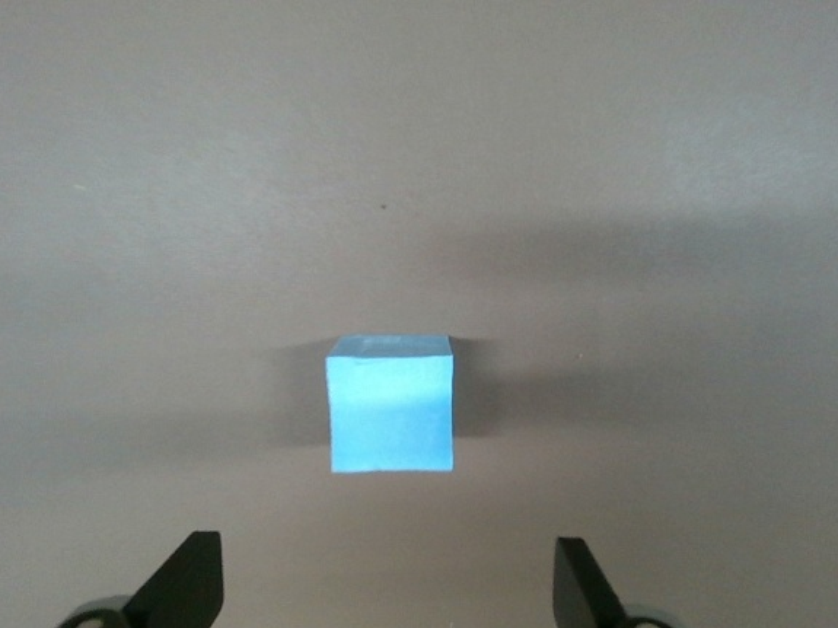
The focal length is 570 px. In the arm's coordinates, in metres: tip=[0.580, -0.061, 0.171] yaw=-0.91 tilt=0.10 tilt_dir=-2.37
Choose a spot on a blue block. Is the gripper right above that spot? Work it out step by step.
Blue block: at (389, 404)
Going straight down, the gripper lands at: (399, 444)
Gap right in the picture ≈ -0.004 m
Gap up in the picture ≈ 0.021 m
Picture right, in the arm's axes = (cos(yaw), sin(yaw)) = (cos(-0.91), sin(-0.91)) = (0.614, -0.790)
Picture up, in the arm's axes = (-sin(yaw), cos(yaw)) = (0.790, 0.614)
Move = gap right × picture right + gap up × picture up = -0.004 × (0.614, -0.790) + 0.021 × (0.790, 0.614) = (0.014, 0.016) m
Target = tip + move = (0.580, -0.061) + (0.014, 0.016) = (0.594, -0.045) m
Length of the move = √(0.014² + 0.016²) = 0.021 m
Lined up (within 0.02 m)? 0.021 ≥ 0.02, so no
